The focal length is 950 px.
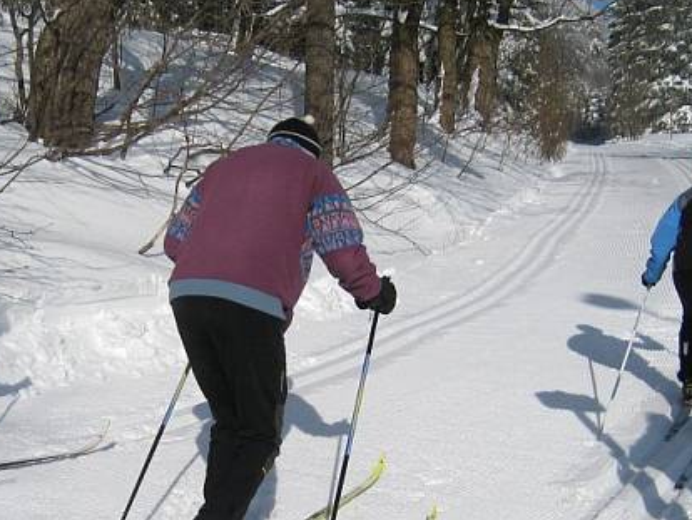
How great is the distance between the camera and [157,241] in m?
9.71

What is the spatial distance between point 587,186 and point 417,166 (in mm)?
6925

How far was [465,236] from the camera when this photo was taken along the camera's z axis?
610 inches

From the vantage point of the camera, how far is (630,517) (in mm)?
4787

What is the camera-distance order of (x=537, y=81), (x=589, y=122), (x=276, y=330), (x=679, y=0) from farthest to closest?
(x=589, y=122) → (x=537, y=81) → (x=679, y=0) → (x=276, y=330)

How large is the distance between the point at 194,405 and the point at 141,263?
266 cm

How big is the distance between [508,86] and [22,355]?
39.5m

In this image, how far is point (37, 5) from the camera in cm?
1046

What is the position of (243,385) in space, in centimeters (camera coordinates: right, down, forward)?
(-41, 50, 372)

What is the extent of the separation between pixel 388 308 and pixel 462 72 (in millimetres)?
27454

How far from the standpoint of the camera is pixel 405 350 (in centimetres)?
820

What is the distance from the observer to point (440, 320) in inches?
374

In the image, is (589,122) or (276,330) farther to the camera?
(589,122)

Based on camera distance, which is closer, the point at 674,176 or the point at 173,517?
the point at 173,517

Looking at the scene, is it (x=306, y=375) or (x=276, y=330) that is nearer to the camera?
(x=276, y=330)

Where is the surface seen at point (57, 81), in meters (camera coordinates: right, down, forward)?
(-3.27, -2.03, 10.55)

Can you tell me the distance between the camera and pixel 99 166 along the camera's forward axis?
36.6 ft

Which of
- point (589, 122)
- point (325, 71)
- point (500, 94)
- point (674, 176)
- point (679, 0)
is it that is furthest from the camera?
point (589, 122)

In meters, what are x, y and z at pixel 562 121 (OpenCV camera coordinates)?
(7.57, -4.88, 34.82)

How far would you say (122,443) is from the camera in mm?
5483

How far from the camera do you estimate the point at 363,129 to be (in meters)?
19.7

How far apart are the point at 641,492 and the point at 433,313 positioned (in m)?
4.74

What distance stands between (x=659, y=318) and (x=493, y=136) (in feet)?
65.7
